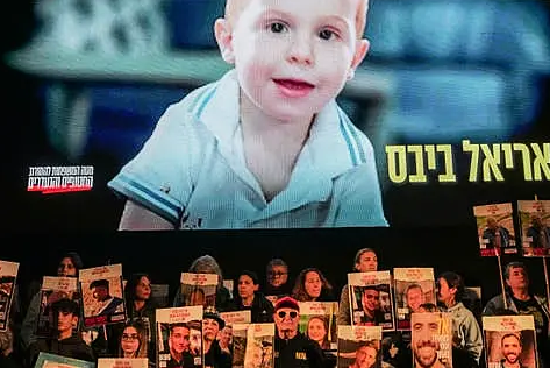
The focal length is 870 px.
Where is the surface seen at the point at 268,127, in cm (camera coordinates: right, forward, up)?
(-4, 488, 32)

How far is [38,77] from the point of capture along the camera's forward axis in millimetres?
4989

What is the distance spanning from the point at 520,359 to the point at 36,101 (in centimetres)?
295

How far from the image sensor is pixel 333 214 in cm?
471

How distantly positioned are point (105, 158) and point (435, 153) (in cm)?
182

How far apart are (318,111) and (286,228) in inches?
27.4

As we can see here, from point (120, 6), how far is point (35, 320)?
1.83 m

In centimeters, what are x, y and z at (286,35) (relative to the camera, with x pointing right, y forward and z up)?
(7, 486, 83)

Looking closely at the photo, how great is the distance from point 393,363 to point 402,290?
37 centimetres

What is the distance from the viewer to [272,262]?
15.3 feet

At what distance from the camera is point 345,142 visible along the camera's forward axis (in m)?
4.84

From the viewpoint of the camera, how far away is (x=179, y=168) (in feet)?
15.8

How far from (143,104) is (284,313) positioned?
1.43 meters

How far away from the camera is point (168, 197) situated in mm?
4769

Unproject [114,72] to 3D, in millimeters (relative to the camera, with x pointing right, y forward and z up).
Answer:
(-904, 4953, 626)

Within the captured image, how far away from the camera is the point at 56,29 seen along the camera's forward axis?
5050 millimetres

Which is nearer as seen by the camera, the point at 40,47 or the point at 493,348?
the point at 493,348

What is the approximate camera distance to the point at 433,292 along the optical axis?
175 inches

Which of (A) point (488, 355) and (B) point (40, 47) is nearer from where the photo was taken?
(A) point (488, 355)

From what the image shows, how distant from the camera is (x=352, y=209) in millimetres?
4709
